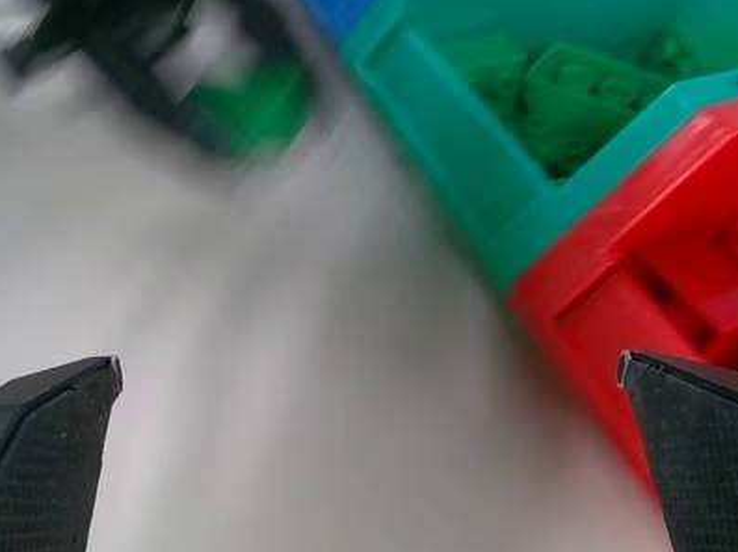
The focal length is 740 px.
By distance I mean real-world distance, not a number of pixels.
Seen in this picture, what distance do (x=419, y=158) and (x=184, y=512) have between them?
0.127 m

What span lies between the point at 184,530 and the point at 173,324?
0.224ft

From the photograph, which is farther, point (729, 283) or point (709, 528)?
point (729, 283)

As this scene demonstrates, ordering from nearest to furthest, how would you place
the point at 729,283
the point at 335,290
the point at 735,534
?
1. the point at 735,534
2. the point at 729,283
3. the point at 335,290

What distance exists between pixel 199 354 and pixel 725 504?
16.5cm

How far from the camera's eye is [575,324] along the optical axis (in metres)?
0.190

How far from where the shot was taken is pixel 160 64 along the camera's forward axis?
0.741 ft

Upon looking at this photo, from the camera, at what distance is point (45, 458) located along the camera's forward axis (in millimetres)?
74

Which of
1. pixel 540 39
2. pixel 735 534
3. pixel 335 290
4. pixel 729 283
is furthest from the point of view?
pixel 540 39

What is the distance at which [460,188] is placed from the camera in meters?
0.223

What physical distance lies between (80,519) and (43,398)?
0.055ft

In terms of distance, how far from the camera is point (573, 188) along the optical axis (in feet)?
0.638

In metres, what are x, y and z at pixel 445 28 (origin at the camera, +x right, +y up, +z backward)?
(0.027, 0.087, -0.265)

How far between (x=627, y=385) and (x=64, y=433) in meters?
0.074

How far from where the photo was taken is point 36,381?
83 mm

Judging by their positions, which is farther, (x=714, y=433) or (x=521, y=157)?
(x=521, y=157)

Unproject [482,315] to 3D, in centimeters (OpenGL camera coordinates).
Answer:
(3.6, -1.2, -23.3)

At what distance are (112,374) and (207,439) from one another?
106 millimetres

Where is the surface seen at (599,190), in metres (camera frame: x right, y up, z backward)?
(0.058, 0.021, -0.189)

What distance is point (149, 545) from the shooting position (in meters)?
0.175

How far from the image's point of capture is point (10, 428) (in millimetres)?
70

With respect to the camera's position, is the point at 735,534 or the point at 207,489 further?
the point at 207,489

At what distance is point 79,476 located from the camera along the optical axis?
8.4 centimetres
